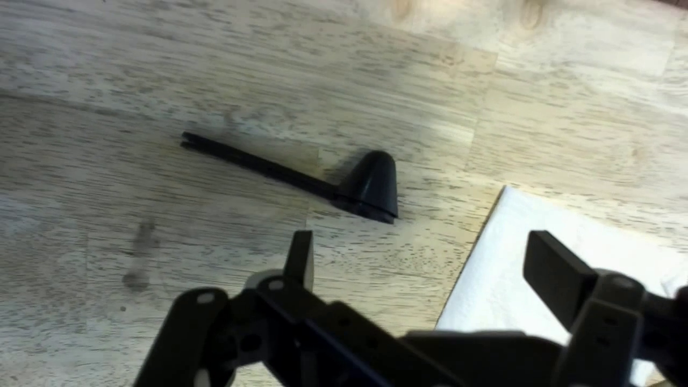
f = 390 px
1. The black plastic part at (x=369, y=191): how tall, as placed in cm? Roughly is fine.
2 cm.
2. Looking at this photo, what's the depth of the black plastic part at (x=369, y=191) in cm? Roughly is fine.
20 cm.
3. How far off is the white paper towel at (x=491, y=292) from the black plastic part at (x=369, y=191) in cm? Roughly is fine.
11 cm.
